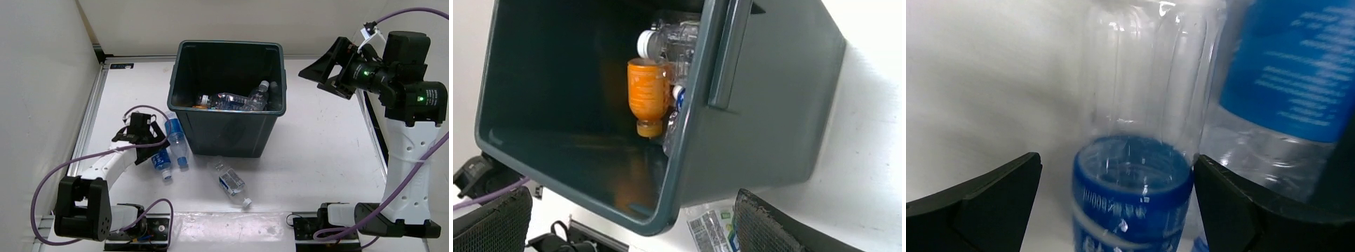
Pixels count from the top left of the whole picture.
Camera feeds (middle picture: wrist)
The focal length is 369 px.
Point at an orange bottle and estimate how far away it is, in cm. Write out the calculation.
Position in the image: (648, 97)
Edge pixels: (649, 60), (649, 138)
Span in pixels = 138 − 60 = 78 px
True span ≈ 12.2 cm
Depth = focal length × true span / span in pixels = 369 × 12.2 / 78 = 57.7 cm
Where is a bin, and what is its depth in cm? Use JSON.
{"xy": [761, 92], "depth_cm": 30.4}
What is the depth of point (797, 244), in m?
0.089
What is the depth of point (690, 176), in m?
0.253
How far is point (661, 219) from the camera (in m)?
0.243
